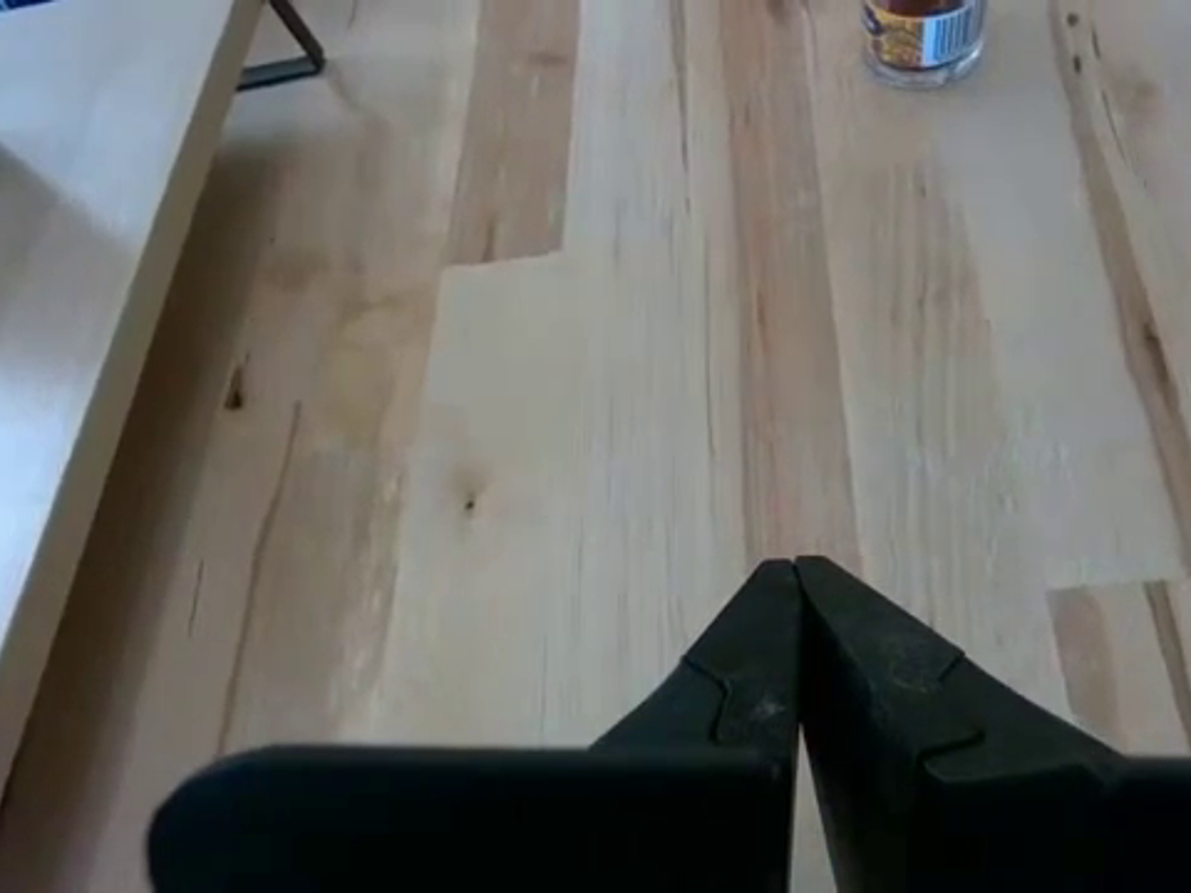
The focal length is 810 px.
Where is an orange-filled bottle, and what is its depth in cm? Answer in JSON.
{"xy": [924, 63], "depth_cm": 26.3}
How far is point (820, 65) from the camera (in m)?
0.287
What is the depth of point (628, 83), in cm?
30.1
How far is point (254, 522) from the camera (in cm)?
24.7
